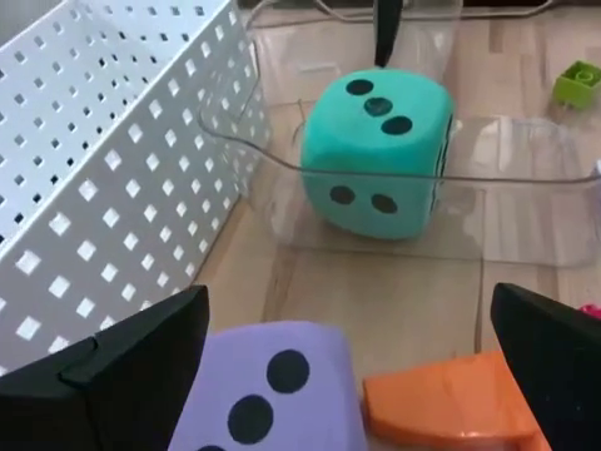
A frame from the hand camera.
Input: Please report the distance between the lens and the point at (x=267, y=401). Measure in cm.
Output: It's about 15 centimeters away.
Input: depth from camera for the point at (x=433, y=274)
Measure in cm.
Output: Roughly 26 centimeters.
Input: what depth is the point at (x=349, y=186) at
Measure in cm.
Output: 23 centimeters from the camera.
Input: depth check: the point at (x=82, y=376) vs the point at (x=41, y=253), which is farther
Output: I think the point at (x=41, y=253).
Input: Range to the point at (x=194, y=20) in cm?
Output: Roughly 30 centimeters.
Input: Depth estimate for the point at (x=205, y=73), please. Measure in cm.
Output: Roughly 26 centimeters.
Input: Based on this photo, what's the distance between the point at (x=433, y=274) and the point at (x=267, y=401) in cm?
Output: It's about 15 centimeters.
